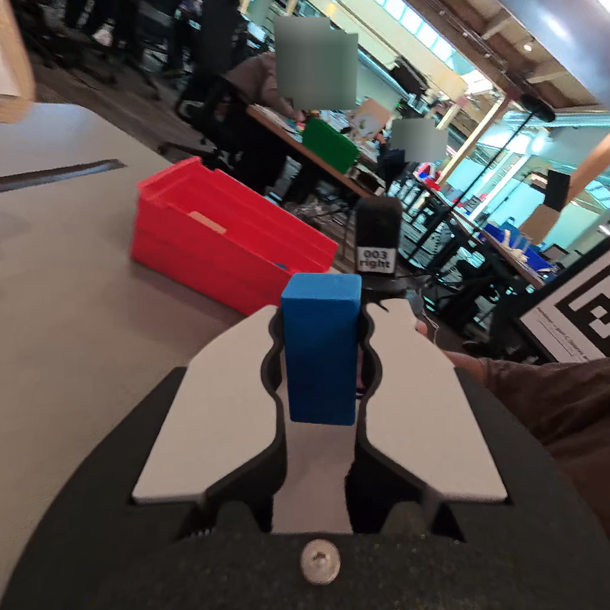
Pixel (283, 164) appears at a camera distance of 2.24 m.
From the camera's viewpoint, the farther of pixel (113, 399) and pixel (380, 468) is pixel (113, 399).
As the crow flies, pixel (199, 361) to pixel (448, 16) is 7.12 m.
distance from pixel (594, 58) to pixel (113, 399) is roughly 5.02 m
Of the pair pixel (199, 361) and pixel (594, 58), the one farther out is pixel (594, 58).
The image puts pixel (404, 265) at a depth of 3.96 m.
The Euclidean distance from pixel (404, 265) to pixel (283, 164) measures 2.23 m.
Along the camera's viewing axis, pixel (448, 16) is 5.27 m out.
